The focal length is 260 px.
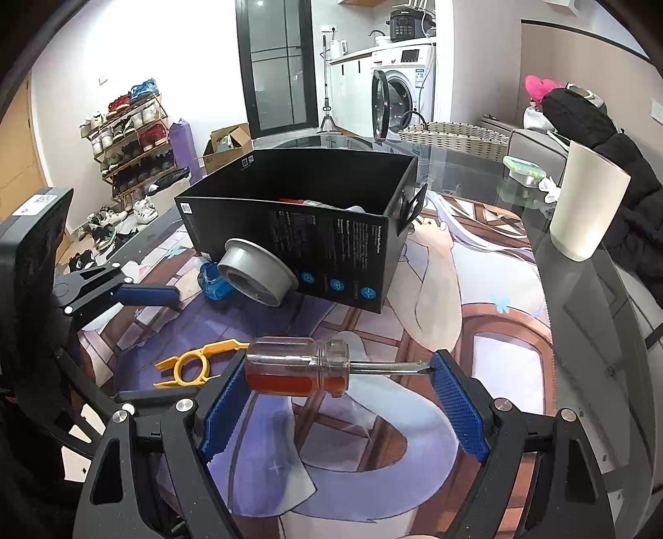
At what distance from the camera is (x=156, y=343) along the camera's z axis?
6.21 inches

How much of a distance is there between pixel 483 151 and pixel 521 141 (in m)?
0.27

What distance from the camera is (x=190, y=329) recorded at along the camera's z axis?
0.17 meters

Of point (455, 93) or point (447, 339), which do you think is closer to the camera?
point (447, 339)

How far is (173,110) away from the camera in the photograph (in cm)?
129.8

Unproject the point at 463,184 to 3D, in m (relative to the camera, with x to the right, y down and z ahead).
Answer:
(0.184, -0.157, 0.335)

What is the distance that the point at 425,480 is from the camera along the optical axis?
0.10 meters

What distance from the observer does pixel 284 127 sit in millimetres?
2357

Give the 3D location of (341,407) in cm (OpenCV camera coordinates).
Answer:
(-0.1, 6.6, 12.9)

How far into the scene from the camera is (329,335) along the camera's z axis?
0.534 feet

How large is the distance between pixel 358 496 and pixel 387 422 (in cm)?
4.4

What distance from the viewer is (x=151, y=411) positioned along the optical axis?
9.4 centimetres

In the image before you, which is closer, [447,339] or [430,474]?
[430,474]

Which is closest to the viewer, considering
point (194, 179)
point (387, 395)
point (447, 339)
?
point (387, 395)

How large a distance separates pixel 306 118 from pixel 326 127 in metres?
0.26

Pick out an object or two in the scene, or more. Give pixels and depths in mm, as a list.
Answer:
- black box [315, 232]: 143 mm
- washing machine [406, 83]: 992 mm
- blue lid [214, 282]: 182 mm
- wicker basket [452, 135]: 694 mm
- yellow plastic clip [195, 365]: 146 mm
- stubby red-handled screwdriver [303, 367]: 96 mm

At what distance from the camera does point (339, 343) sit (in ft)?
0.34

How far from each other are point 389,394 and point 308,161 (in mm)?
220
